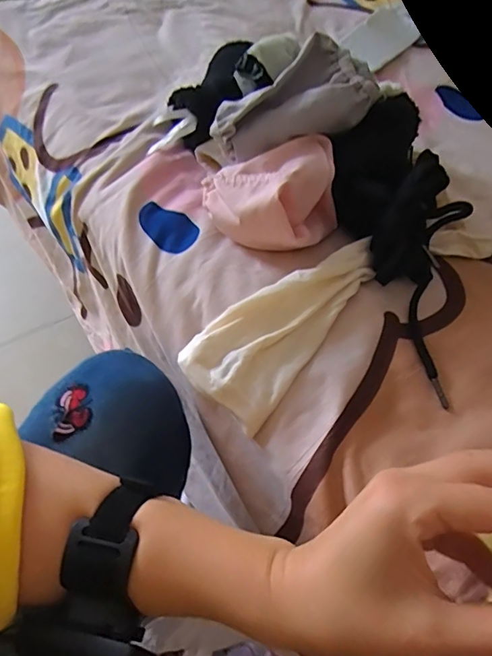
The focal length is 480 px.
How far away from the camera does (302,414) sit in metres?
0.327

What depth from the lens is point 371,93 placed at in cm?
38.9

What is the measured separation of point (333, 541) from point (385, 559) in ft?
0.096

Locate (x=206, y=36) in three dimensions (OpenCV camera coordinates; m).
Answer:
(-0.049, -0.365, 0.597)

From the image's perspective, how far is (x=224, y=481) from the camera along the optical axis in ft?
1.548

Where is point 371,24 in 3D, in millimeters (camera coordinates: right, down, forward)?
(157, -381, 599)

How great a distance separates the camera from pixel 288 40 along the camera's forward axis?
40.7 cm

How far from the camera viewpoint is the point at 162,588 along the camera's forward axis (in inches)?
9.22

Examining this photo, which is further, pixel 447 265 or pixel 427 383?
pixel 447 265

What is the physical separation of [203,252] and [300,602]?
0.880ft

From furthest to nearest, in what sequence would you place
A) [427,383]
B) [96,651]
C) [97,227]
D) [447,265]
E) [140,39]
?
1. [140,39]
2. [97,227]
3. [447,265]
4. [427,383]
5. [96,651]

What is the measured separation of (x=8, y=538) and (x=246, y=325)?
193mm

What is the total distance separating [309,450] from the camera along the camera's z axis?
1.036 feet

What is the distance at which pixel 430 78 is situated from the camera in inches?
22.47

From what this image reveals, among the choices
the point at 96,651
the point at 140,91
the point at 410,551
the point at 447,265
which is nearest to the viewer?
the point at 410,551

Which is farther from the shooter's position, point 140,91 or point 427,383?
point 140,91

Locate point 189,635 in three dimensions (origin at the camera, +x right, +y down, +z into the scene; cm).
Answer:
(-4.5, 24.4, 37.9)

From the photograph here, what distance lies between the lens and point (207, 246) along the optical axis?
402 mm

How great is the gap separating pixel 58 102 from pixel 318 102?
306mm

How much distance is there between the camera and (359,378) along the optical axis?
1.091 ft

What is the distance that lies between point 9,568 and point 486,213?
0.456 m

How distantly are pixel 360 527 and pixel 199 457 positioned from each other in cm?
29.0

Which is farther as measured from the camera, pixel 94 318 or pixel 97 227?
pixel 94 318
